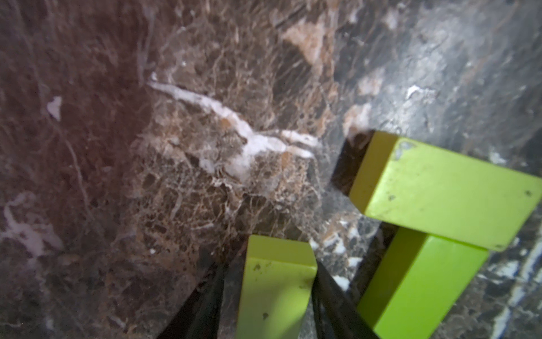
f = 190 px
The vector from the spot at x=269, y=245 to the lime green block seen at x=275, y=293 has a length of 1.9 cm.
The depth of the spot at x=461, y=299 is 10.2 cm.
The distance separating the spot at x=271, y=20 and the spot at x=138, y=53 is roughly 5.1 cm.
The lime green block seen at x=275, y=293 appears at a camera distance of 8.2 cm.
